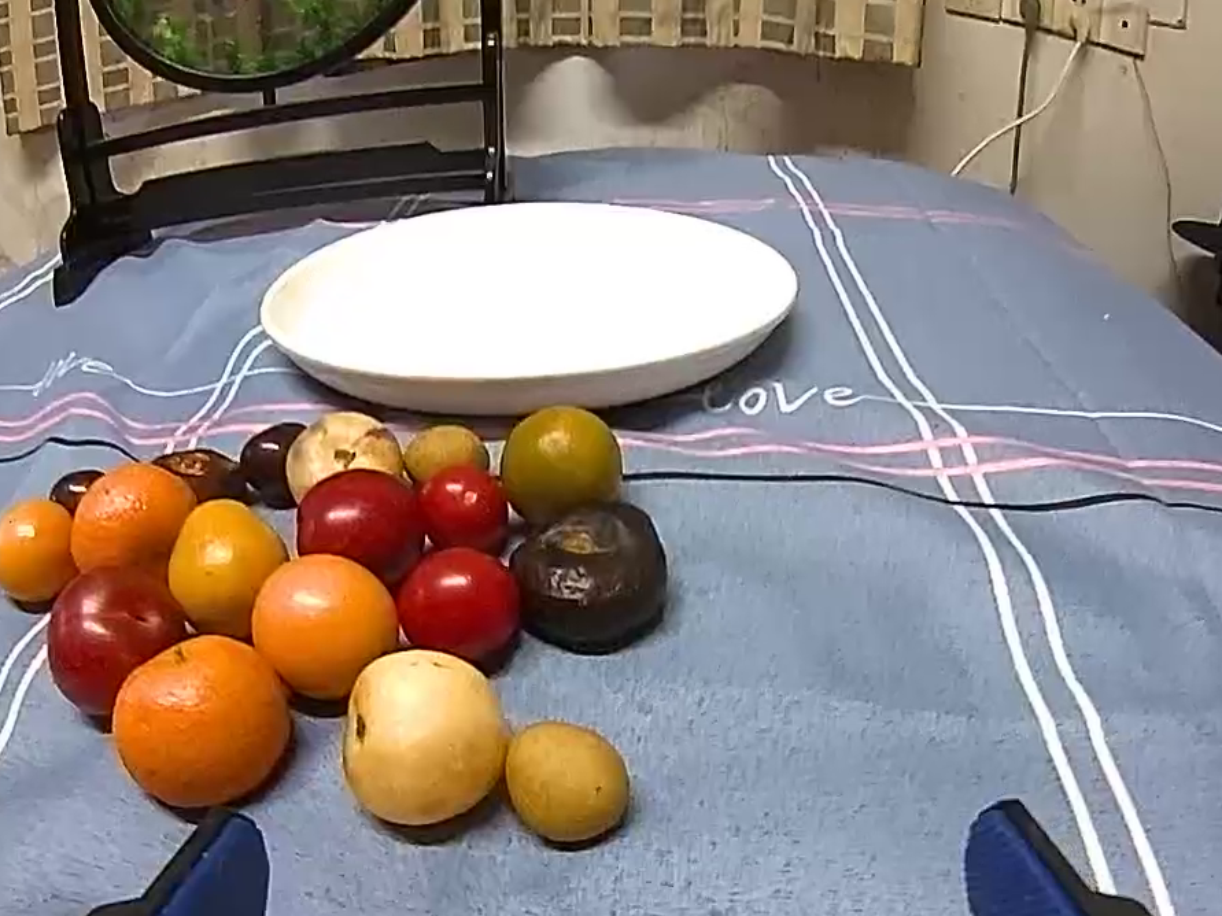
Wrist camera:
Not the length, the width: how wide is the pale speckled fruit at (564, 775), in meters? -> 0.026 meters
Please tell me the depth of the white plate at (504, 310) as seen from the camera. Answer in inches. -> 16.4 inches, roughly.
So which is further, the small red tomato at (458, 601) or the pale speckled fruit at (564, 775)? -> That's the small red tomato.
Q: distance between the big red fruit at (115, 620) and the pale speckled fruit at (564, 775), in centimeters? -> Approximately 12.5 centimeters.
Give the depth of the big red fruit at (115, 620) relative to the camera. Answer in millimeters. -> 193 millimeters, roughly.
